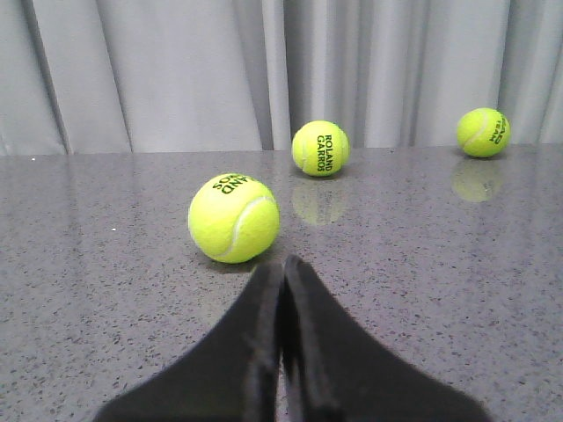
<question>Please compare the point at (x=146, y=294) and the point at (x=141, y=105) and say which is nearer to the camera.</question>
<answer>point at (x=146, y=294)</answer>
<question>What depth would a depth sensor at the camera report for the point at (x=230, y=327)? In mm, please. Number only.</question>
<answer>83</answer>
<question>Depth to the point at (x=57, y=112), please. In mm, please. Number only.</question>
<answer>654</answer>
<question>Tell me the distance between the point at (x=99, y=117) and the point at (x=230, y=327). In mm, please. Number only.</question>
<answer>635</answer>
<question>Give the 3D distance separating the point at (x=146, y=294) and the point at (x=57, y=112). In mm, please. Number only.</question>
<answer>470</answer>
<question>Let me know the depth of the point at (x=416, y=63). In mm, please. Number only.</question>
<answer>639</answer>
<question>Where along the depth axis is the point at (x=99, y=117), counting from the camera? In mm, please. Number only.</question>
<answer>645</answer>
